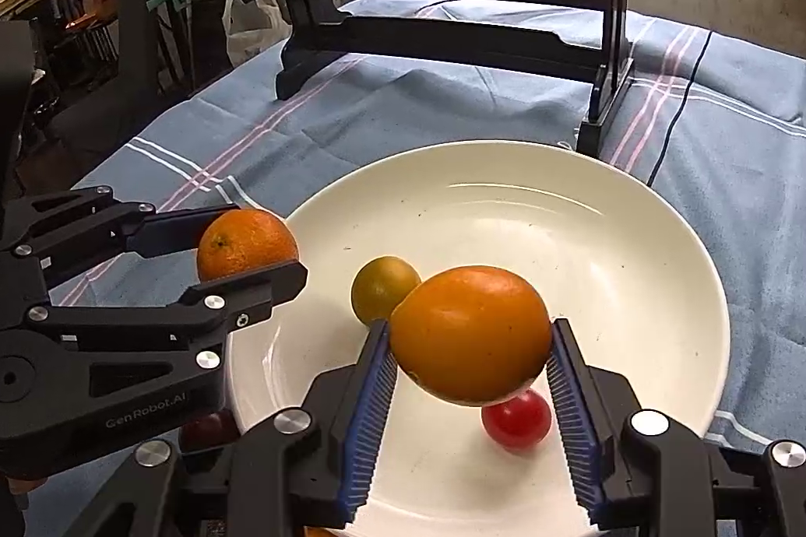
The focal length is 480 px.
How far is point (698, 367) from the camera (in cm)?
19.7
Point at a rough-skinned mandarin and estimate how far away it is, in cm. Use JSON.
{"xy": [245, 240], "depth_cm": 17.4}
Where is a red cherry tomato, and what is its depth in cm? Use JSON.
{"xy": [515, 421], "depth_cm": 18.5}
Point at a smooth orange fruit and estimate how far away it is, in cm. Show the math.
Position in the image: (471, 333)
Edges: (407, 374), (539, 295)
Apparent span = √((539 - 407)² + (374 - 295)²) = 154 px
Physical span ≈ 3.6 cm
Depth = focal length × physical span / apparent span = 480 × 3.6 / 154 = 11.2 cm
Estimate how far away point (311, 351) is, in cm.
24.3
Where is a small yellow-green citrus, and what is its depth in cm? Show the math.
Position in the image: (383, 288)
Edges: (356, 315), (404, 260)
Apparent span = √((404 - 356)² + (315 - 260)²) = 73 px
Physical span ≈ 3.8 cm
Depth = focal length × physical span / apparent span = 480 × 3.8 / 73 = 25.0 cm
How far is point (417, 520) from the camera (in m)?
0.167
